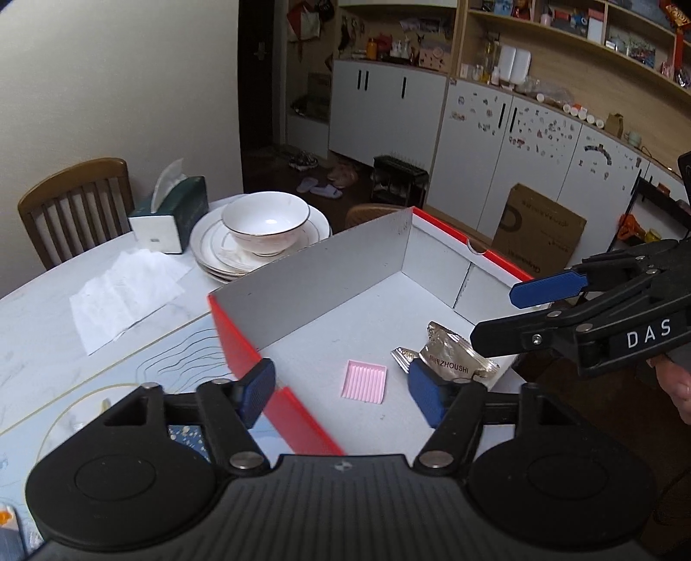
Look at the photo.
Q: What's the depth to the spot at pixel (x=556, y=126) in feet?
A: It's 4.1 feet away.
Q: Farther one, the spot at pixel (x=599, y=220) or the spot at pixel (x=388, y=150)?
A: My answer is the spot at pixel (x=388, y=150).
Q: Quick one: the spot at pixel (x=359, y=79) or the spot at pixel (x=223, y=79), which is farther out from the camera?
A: The spot at pixel (x=359, y=79) is more distant.
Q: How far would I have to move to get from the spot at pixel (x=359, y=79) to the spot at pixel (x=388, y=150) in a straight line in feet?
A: It comes to 2.0 feet.
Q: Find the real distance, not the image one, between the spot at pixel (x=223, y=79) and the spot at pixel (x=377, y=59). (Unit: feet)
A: That's roughly 5.1 feet.
